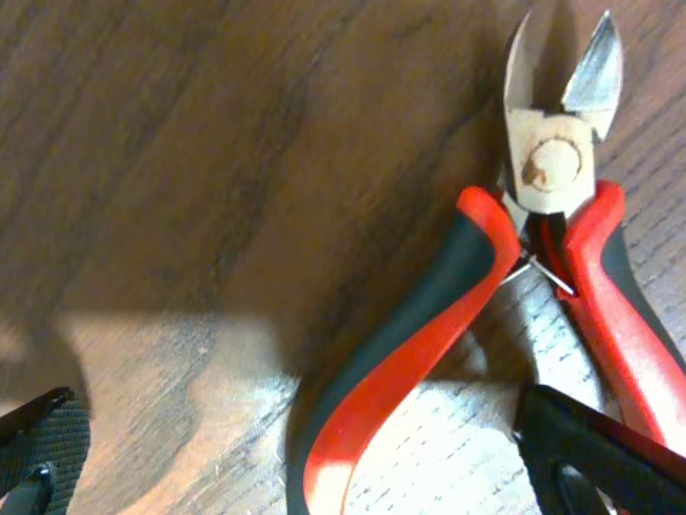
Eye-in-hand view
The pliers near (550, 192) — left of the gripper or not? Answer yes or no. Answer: no
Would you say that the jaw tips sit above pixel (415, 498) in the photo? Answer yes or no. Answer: yes
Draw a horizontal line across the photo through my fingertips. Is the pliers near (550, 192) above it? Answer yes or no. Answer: yes
